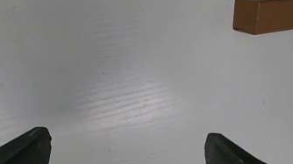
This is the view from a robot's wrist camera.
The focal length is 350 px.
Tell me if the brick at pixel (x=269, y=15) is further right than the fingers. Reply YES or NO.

YES

